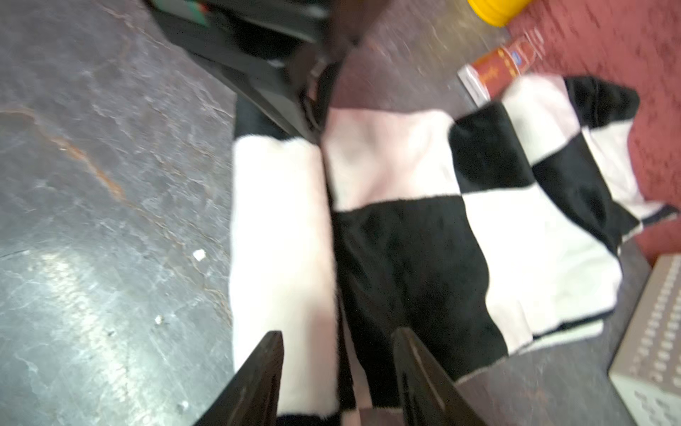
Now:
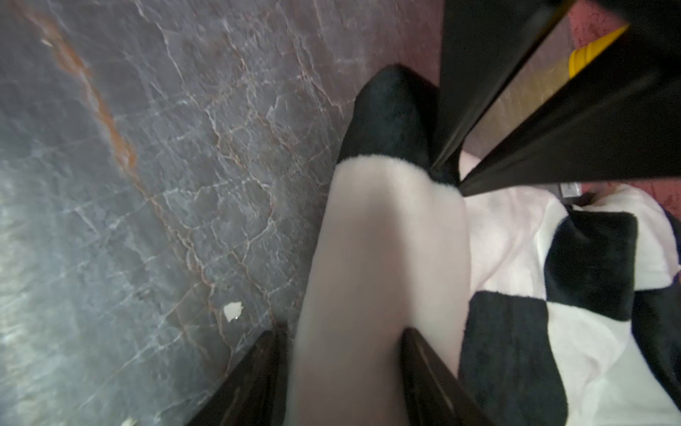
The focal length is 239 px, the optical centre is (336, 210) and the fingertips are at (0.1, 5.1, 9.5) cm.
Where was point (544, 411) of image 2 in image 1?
[467, 274]
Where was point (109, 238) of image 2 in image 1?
[122, 232]
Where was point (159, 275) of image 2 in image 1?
[152, 245]
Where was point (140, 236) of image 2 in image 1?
[136, 228]
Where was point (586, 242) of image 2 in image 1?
[470, 137]
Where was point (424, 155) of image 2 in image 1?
[271, 127]
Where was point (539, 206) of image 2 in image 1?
[421, 124]
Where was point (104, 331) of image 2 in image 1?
[133, 277]
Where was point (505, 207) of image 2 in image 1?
[383, 136]
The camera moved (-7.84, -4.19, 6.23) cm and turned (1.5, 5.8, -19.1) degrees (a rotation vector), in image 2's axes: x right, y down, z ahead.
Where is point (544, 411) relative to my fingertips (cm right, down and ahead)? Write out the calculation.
Same point in image 1: (467, 274)
Lens distortion: small
Without the rotation = (467, 274) rotated by (-1.5, -5.8, 19.1) degrees = (411, 312)
Disparity in x = 411 - 544 = -133 px
Pixels from centre = 411 - 336 = 75 px
Depth = (focal length * move right - pixels from centre * move ahead) / disparity = (239 * (-7.84) - 75 * 6.23) / (-133) = (-1873.76 - 467.25) / (-133) = -2341.01 / (-133) = 17.6 cm
Right of the camera ~ 15.4 cm
Down from the camera ~ 13.9 cm
From the fingertips = (right, down, depth) - fingertips = (15.4, 13.9, 17.6) - (0.1, 5.1, 9.5) = (15.3, 8.8, 8.1) cm
If I closed now, would that point be between the fingertips? no
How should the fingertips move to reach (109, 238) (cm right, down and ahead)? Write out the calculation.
Same point in image 1: (122, 232)
Lens distortion: small
Without the rotation = (122, 232) rotated by (-1.5, -5.8, 19.1) degrees = (79, 158)
Disparity in y = 158 - 238 = -80 px
Pixels from centre = 158 - 210 = -52 px
Depth = (focal length * move down - pixels from centre * move ahead) / disparity = (239 * (-4.19) - (-52) * 6.23) / (-80) = (-1001.41 - (-323.96)) / (-80) = -677.45 / (-80) = 8.5 cm
Right of the camera = (x - centre x) * depth / focal length = (109 - 336) * 8.5 / 239 = -8.1 cm
Down from the camera = (y - centre y) * depth / focal length = (238 - 210) * 8.5 / 239 = 1.0 cm
From the fingertips = (right, down, depth) - fingertips = (-8.1, 1.0, 8.5) - (0.1, 5.1, 9.5) = (-8.2, -4.1, -1.0) cm
If I closed now, would that point be between the fingertips? no
